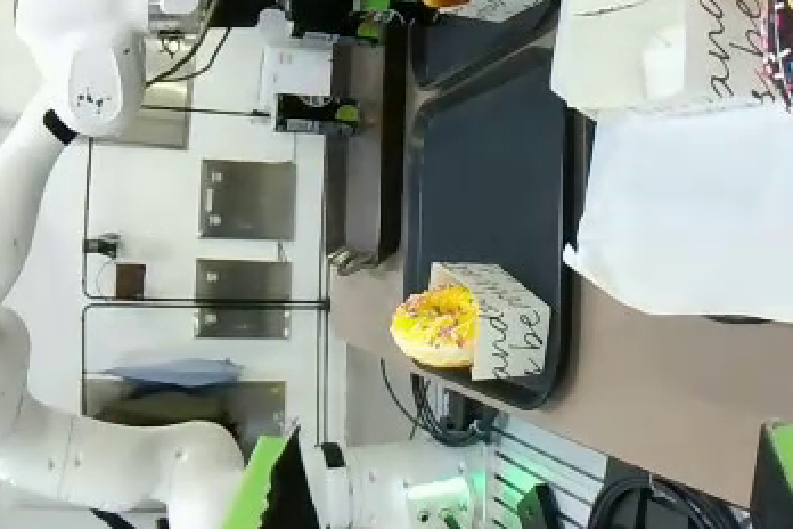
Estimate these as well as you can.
Q: How much jaw opening does the yellow donut require? (Unit: metres) Roughly is fine. Reply in plain English.
A: Around 0.06 metres across.
